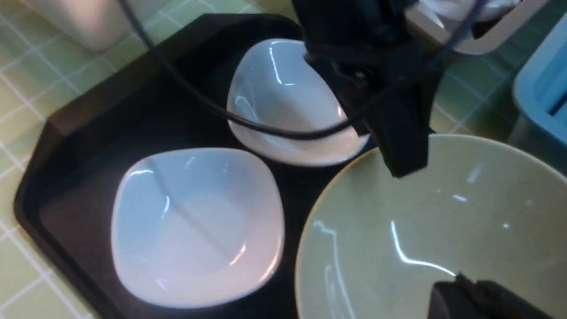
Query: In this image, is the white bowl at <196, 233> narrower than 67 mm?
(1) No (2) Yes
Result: (1)
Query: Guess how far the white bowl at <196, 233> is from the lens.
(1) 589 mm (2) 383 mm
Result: (2)
